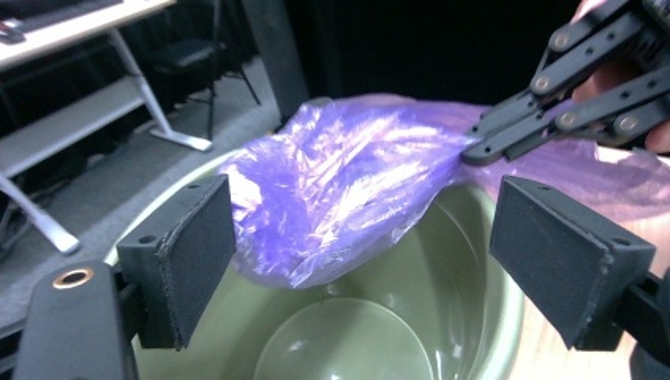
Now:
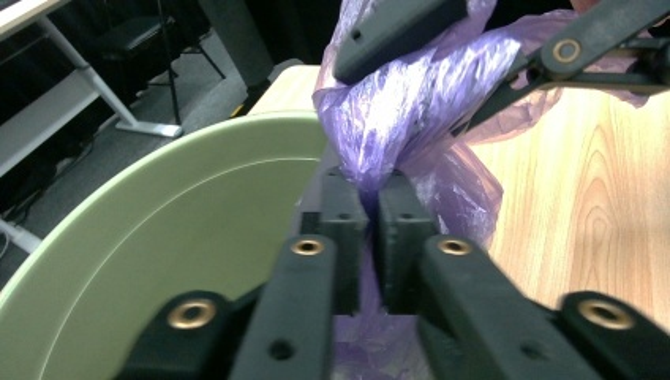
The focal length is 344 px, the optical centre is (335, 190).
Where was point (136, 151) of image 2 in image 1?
[165, 157]
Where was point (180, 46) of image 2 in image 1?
[225, 70]
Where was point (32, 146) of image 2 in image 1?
[73, 137]
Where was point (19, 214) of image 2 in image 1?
[44, 198]
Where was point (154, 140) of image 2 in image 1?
[183, 150]
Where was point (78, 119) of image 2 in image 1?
[118, 120]
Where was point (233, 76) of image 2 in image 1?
[268, 104]
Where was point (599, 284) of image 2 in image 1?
hidden
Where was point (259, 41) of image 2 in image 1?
[300, 77]
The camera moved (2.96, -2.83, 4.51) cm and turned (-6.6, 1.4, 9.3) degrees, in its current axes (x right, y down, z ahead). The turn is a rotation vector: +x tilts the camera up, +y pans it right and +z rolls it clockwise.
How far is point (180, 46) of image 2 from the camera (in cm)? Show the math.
In image 1: (225, 70)
Lens distortion: small
Without the rotation = (225, 70) rotated by (6.6, -1.4, -9.3) degrees = (188, 44)
Disparity in x = 188 - 180 = 8 px, too small to triangulate
Depth ~ 201.0 cm
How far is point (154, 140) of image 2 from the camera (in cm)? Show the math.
In image 1: (183, 150)
Lens distortion: small
Without the rotation = (183, 150) rotated by (6.6, -1.4, -9.3) degrees = (162, 135)
Disparity in x = 162 - 154 = 8 px, too small to triangulate
Depth ~ 179.4 cm
